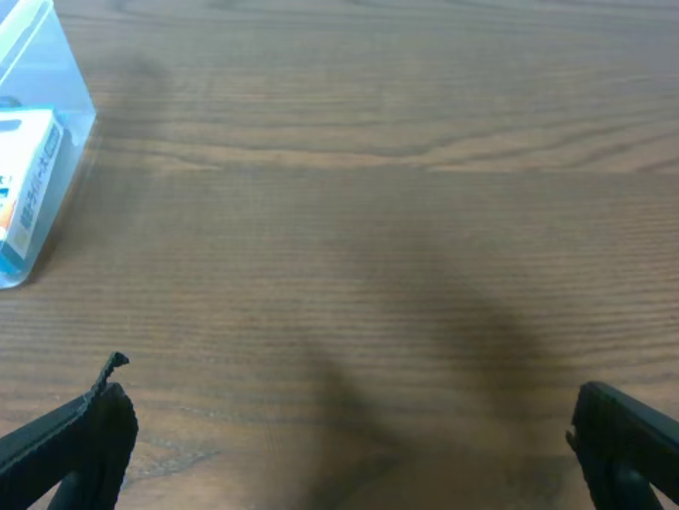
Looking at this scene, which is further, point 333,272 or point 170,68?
point 170,68

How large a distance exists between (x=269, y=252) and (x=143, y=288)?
71 millimetres

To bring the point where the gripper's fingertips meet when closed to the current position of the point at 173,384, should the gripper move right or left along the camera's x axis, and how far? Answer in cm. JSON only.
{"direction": "left", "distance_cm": 8.1}

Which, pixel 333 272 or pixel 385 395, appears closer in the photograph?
pixel 385 395

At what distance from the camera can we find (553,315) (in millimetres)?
239

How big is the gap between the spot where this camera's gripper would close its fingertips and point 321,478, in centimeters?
11.5

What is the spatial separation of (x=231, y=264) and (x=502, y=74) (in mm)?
277

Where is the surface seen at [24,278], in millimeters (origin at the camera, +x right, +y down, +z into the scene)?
(-174, 13, 256)

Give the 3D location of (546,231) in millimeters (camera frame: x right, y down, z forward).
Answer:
(125, -14, 273)

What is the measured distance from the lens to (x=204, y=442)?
20.3 cm

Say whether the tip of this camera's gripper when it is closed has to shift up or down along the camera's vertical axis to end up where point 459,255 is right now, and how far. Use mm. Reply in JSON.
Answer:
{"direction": "up", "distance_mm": 34}

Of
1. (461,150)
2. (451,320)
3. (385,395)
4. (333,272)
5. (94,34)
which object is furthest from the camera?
(94,34)

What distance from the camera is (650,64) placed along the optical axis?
384 mm

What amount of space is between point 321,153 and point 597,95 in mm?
228

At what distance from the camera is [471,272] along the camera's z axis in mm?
256

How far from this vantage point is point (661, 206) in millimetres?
284

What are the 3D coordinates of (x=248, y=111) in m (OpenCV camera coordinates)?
(-0.069, -0.110, 0.351)

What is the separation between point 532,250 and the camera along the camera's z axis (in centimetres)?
26.5

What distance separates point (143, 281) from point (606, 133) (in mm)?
329

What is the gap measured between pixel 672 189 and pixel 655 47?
0.19m

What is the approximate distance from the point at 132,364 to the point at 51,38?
22.1 centimetres

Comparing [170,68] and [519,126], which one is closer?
[519,126]

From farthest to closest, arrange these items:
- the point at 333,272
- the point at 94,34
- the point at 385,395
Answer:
1. the point at 94,34
2. the point at 333,272
3. the point at 385,395

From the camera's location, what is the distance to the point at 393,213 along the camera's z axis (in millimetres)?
285

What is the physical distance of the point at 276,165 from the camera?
313mm

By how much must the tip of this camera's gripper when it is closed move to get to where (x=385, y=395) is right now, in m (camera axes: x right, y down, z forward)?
(0.020, 0.031, 0.120)

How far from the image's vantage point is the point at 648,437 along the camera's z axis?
0.234 ft
